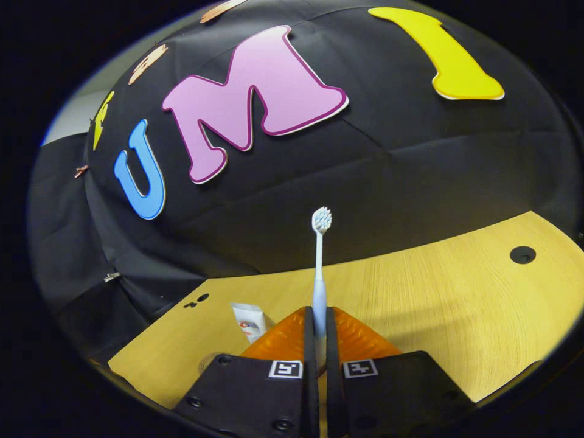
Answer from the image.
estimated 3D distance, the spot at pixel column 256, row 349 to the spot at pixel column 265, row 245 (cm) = 38.2
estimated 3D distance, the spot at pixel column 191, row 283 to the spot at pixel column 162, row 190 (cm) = 46.9
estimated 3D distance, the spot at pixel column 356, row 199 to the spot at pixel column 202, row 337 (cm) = 48.0
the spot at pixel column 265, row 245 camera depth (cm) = 46.0
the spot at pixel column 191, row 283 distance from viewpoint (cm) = 70.2
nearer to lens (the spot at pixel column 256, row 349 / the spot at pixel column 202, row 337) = spot at pixel column 256, row 349
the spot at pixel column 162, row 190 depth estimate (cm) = 44.4
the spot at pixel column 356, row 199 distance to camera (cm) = 32.3
